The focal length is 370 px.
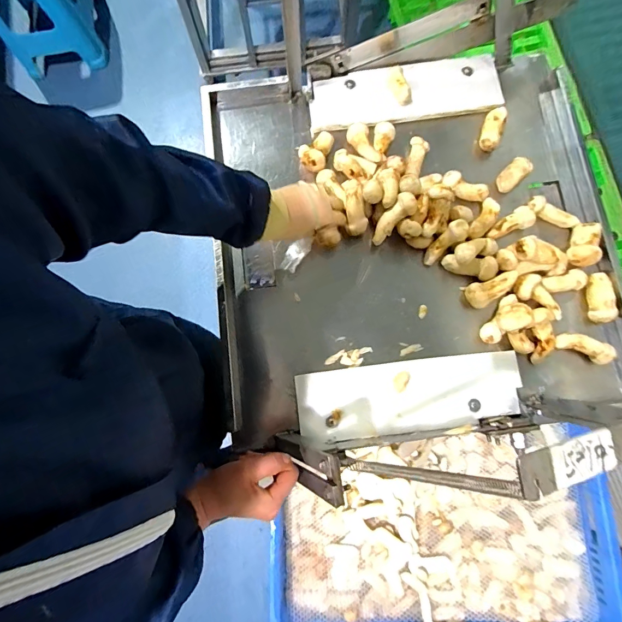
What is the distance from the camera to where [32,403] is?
0.556 ft

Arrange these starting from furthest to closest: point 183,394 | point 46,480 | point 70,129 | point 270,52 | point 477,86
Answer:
point 270,52
point 477,86
point 183,394
point 70,129
point 46,480

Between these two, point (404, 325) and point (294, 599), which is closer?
point (404, 325)

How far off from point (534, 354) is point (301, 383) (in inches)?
13.35

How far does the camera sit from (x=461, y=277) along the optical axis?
58.1 cm

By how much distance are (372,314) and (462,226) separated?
7.20 inches

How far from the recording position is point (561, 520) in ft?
2.373

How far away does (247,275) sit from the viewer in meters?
0.584

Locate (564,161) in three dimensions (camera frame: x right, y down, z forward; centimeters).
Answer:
(40.5, -23.9, 59.6)

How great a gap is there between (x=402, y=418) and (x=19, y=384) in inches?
18.12

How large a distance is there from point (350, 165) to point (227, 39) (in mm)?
1296

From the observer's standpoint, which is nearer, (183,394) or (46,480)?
(46,480)

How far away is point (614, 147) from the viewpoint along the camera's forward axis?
53.61 inches

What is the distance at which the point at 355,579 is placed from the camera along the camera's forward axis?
697 mm

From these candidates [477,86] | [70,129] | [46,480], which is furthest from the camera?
[477,86]

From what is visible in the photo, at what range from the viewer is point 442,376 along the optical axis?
1.750 feet

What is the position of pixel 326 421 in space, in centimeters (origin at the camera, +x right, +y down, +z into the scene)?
(2.2, 15.5, 52.2)

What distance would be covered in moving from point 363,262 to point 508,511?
567 millimetres

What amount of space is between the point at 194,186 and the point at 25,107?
0.177m

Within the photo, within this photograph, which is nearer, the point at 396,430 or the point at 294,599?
the point at 396,430

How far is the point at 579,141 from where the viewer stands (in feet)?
1.963

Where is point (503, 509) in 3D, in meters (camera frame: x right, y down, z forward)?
(0.368, 0.380, 0.726)

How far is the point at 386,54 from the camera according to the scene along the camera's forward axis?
60.2cm
